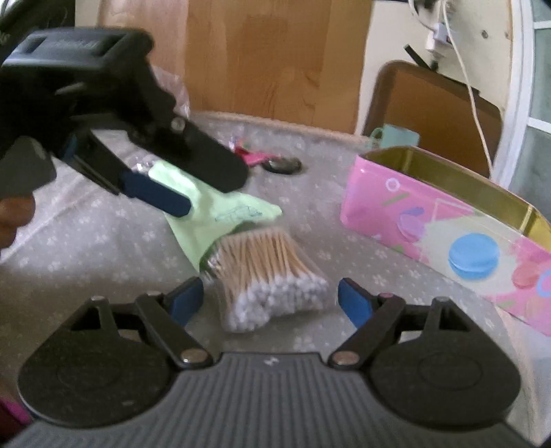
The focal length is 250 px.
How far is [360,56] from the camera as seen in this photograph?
434 millimetres

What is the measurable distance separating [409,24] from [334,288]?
0.571 m

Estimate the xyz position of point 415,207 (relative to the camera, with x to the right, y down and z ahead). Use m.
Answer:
(0.128, -0.012, 0.201)

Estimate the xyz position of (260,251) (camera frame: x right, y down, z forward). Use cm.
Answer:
(-0.6, 1.9, 16.3)

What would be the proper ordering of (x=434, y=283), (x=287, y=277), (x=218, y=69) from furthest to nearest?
(x=218, y=69) → (x=434, y=283) → (x=287, y=277)

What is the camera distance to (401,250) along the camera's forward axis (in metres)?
0.221

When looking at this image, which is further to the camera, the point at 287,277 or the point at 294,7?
the point at 294,7

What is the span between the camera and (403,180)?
20.2cm

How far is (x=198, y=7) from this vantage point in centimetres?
41.2

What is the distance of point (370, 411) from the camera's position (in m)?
0.037

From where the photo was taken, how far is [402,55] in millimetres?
413

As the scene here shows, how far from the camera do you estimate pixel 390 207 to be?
0.218 meters

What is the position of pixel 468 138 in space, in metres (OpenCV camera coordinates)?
(0.461, -0.193, 0.439)

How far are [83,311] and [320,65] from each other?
56.0 centimetres

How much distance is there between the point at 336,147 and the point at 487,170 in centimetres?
41.4

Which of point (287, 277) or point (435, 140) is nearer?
point (287, 277)

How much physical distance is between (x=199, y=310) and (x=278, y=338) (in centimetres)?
5.2

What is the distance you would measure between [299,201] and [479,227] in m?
0.201

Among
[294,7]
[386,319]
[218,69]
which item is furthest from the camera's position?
[218,69]

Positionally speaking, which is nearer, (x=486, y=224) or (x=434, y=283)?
(x=486, y=224)

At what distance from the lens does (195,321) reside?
145 millimetres

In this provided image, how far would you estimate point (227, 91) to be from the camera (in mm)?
523

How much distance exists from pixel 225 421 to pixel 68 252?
0.215 m
